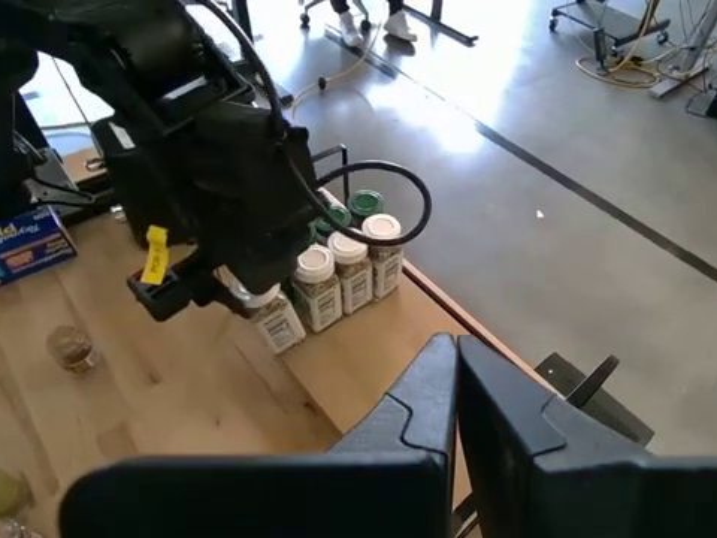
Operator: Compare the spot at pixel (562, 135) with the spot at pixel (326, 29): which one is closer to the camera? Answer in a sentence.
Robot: The nearer to the camera, of the spot at pixel (562, 135) and the spot at pixel (326, 29), is the spot at pixel (562, 135).
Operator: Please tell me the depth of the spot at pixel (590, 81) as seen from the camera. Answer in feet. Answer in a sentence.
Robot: The depth at the spot at pixel (590, 81) is 8.9 ft.
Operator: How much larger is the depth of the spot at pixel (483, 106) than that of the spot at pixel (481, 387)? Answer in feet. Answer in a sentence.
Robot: The spot at pixel (483, 106) sits deeper in the scene than the spot at pixel (481, 387), by 8.0 ft.
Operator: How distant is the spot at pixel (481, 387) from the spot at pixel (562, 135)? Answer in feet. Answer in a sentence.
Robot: The spot at pixel (562, 135) and the spot at pixel (481, 387) are 8.4 ft apart.
